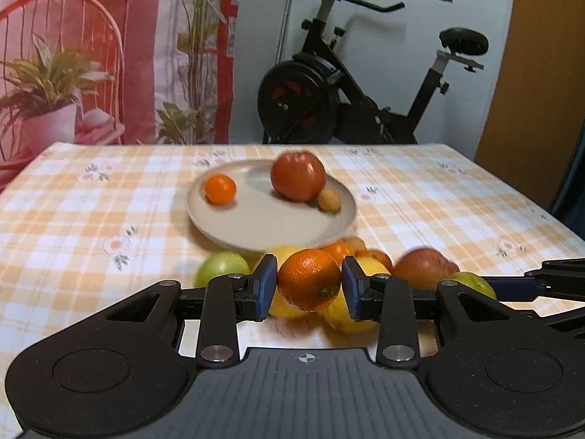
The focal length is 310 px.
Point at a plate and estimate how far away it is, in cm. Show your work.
Location: (262, 221)
Edges: (186, 206), (356, 206)
Size in pixels = 356 - 186 = 170 px
Real size ≈ 19.2 cm
Distance from the camera = focal length · real size / size in pixels = 310 · 19.2 / 170 = 35.0 cm
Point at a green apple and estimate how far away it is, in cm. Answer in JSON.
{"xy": [225, 262], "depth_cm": 22.5}
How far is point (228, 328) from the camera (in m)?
0.070
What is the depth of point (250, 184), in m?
0.405
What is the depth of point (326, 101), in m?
1.385
